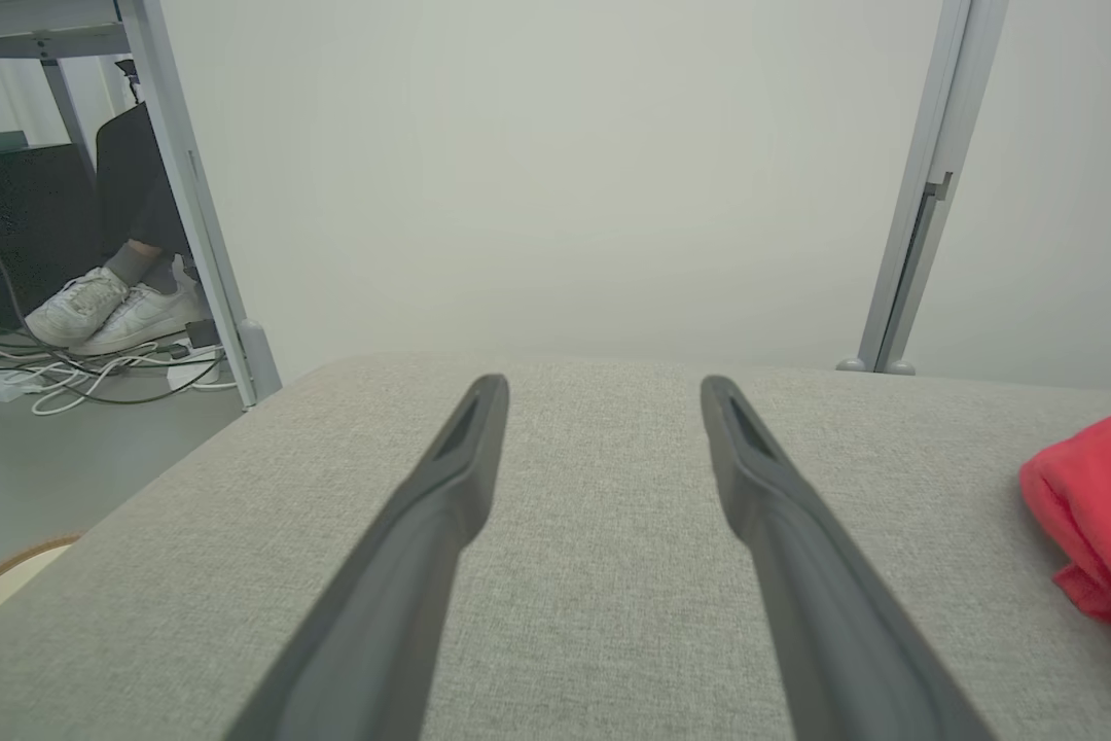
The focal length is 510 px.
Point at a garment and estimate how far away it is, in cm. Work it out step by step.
Pixel: (138, 207)
Opposite edges: (108, 121), (145, 243)
Size in the image = sqrt((145 - 108)^2 + (243 - 121)^2) = 127 px
Physical size: about 33.3 cm
Depth = focal length * physical size / size in the image = 510 * 33.3 / 127 = 133.7 cm
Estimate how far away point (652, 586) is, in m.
0.235
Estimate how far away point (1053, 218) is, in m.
0.619
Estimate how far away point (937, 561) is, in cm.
24.4
